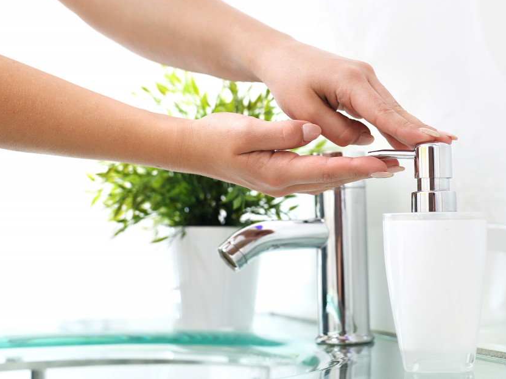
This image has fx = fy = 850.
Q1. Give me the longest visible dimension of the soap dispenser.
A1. about 164 millimetres

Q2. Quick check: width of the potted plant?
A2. about 201 millimetres

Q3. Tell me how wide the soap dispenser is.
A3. about 70 millimetres

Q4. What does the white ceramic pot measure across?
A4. about 108 millimetres

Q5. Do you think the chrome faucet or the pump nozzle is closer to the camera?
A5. the pump nozzle

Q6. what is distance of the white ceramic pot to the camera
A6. about 844 millimetres

